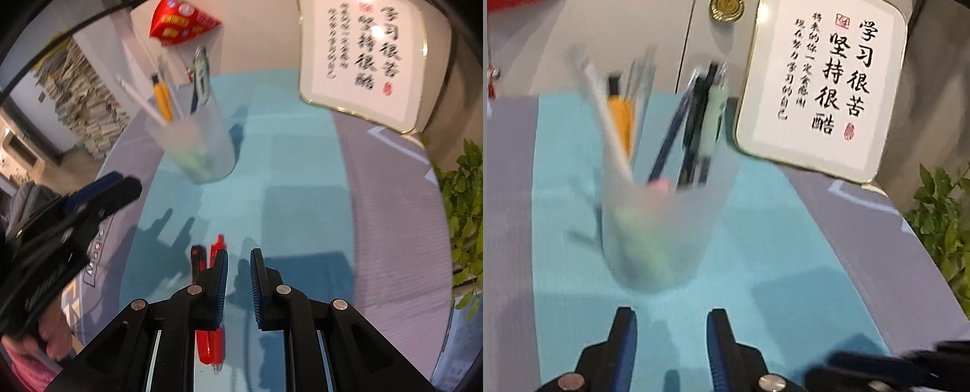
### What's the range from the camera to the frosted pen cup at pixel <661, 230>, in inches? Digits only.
6.9

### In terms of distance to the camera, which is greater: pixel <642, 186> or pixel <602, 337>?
pixel <602, 337>

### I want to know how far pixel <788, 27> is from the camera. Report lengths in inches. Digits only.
13.3

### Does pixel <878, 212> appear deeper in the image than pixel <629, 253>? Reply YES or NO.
YES.

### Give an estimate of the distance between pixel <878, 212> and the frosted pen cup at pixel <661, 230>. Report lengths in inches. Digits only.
11.6

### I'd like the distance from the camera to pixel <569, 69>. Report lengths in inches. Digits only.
21.6

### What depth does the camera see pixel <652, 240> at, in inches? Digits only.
7.1

